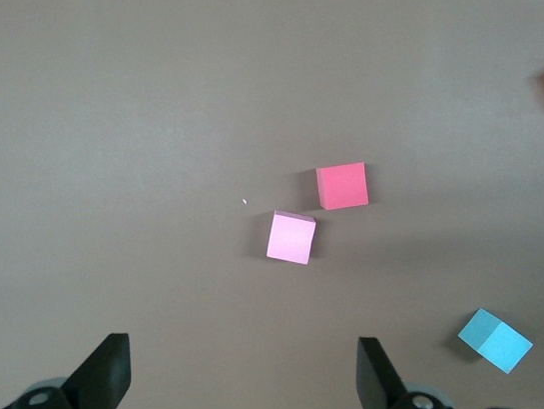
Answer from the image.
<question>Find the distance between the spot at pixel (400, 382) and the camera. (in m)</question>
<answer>0.118 m</answer>
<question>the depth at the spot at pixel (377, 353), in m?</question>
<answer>0.134 m</answer>
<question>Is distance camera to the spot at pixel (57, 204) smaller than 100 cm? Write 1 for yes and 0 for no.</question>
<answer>1</answer>
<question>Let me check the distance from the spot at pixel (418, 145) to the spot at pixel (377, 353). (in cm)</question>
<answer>52.6 cm</answer>
